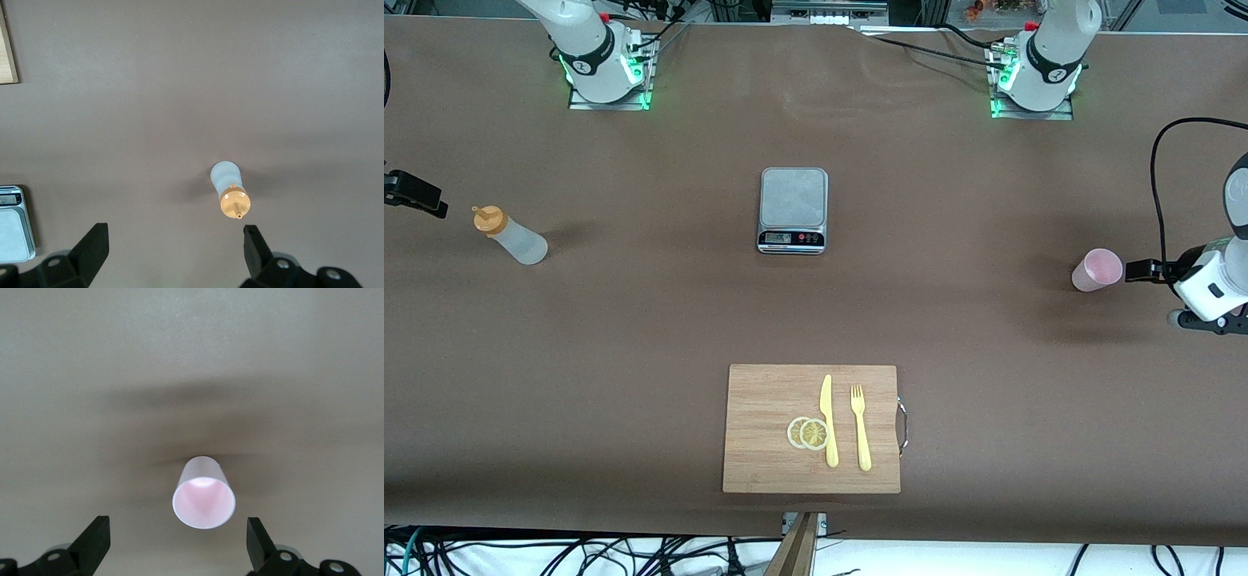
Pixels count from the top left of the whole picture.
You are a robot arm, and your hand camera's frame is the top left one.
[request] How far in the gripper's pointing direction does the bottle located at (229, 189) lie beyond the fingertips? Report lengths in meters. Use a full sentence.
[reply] The fingertips would draw level with the bottle located at (229, 189) after a forward move of 0.248m.
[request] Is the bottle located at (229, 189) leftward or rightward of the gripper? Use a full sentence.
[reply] To reach the bottle located at (229, 189), the hand has to go right.
